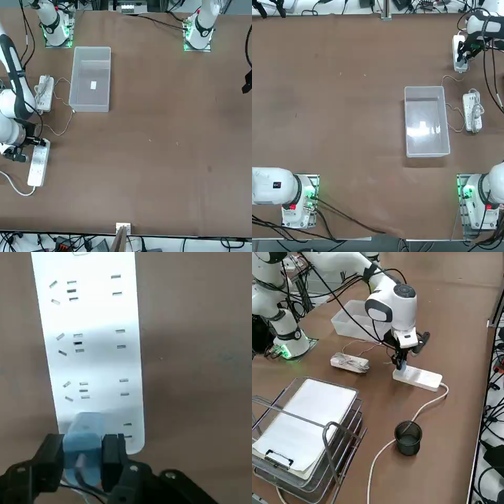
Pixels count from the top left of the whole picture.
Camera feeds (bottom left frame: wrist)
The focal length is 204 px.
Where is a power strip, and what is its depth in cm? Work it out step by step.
Position in the image: (90, 346)
Edges: (46, 355), (140, 349)
Span in pixels = sqrt((140 - 46)^2 + (355 - 349)^2) = 94 px
True span ≈ 8.1 cm
Depth = focal length * true span / span in pixels = 204 * 8.1 / 94 = 17.6 cm
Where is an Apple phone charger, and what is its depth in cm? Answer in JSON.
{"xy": [83, 449], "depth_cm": 13.2}
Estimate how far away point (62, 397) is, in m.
0.183
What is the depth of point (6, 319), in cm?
19.0
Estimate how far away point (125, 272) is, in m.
0.158
